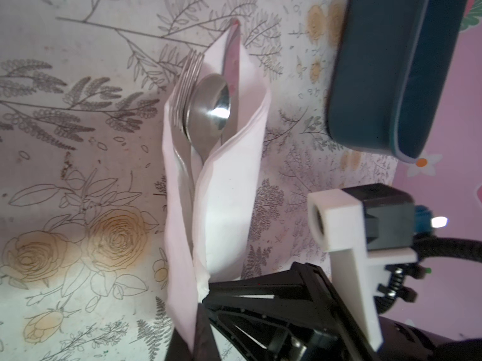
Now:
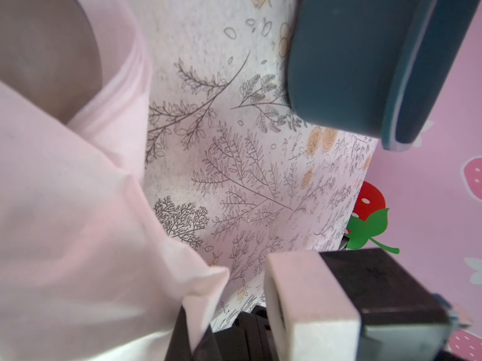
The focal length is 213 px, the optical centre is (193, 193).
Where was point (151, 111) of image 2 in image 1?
[267, 131]
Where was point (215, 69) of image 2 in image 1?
[293, 113]
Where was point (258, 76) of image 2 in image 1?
[312, 117]
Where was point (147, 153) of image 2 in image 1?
[263, 152]
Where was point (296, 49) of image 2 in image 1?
[333, 103]
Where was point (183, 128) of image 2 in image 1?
[278, 141]
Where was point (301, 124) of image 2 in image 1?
[336, 147]
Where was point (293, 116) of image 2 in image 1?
[331, 141]
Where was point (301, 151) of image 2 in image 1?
[336, 166]
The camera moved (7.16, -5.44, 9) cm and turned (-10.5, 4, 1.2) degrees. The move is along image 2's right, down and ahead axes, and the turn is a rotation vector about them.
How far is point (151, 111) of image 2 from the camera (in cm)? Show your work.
In image 1: (267, 131)
Lens distortion: small, but non-square pixels can throw off triangulation
Estimated depth ≈ 9.4 cm
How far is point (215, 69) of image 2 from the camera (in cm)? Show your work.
In image 1: (293, 113)
Lens distortion: small, but non-square pixels can throw off triangulation
Estimated depth ≈ 10.8 cm
